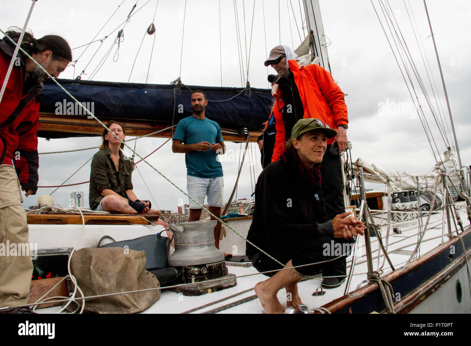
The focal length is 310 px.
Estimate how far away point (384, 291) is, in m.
1.61
